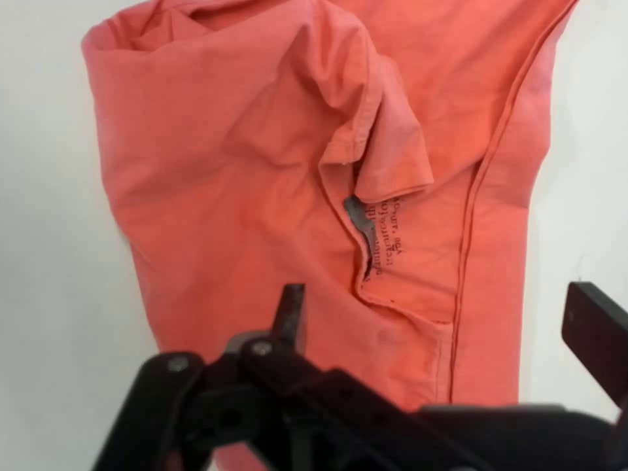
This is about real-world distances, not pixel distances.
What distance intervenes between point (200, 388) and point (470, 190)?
27.3 cm

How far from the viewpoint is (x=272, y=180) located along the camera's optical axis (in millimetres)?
300

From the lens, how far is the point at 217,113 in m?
0.261

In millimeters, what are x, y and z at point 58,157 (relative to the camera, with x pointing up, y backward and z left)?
(49, -312, 160)

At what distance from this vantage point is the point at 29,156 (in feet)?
1.019

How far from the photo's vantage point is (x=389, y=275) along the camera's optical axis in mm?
342

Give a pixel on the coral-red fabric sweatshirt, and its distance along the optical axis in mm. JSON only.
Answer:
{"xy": [214, 190], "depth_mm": 290}

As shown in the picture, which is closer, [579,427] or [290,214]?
[579,427]

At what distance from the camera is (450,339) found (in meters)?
0.364

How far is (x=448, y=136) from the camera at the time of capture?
32.3cm

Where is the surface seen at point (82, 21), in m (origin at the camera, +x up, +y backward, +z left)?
(0.127, -0.292, 0.136)

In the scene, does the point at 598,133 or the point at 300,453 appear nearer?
the point at 300,453

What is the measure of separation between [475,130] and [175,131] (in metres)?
0.193

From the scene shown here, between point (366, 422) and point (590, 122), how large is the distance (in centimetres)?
33.7

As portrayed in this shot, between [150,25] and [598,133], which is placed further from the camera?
[598,133]

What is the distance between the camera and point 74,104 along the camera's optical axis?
30.5 centimetres

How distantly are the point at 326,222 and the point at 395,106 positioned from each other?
9.1 centimetres

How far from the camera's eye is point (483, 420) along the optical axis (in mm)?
91
